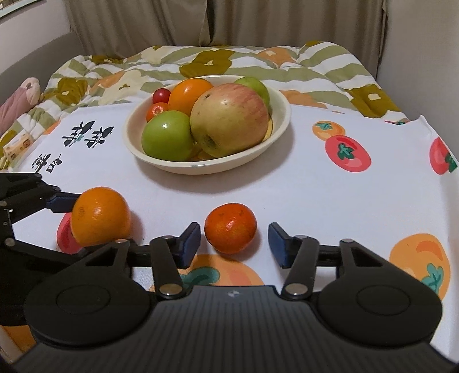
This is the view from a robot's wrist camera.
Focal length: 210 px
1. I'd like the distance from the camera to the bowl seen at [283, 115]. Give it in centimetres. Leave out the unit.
23
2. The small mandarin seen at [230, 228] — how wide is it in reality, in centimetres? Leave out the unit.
4
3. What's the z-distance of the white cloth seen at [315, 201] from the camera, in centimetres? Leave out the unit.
18
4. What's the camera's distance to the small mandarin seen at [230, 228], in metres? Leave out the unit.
0.14
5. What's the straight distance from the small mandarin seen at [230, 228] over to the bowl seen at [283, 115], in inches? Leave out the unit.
6
